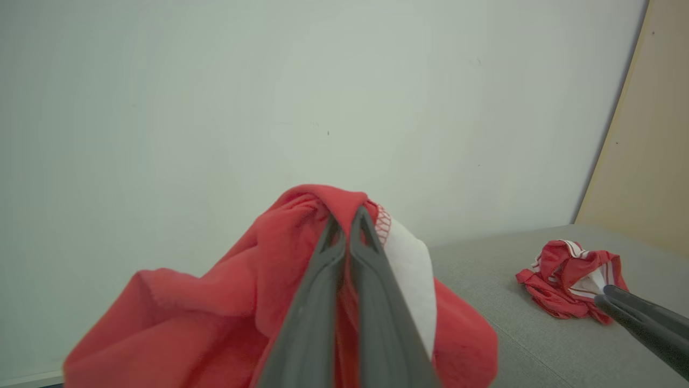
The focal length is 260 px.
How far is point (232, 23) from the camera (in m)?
0.458
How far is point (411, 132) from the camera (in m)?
0.708
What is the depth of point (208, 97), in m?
0.484
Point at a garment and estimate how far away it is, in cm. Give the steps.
Location: (570, 276)
Endpoints: (562, 318), (581, 248)
Size in the image = √((581 - 562)² + (318 - 248)²) = 73 px
Actual size ≈ 13.1 cm
Depth = focal length × actual size / size in the image = 260 × 13.1 / 73 = 46.7 cm
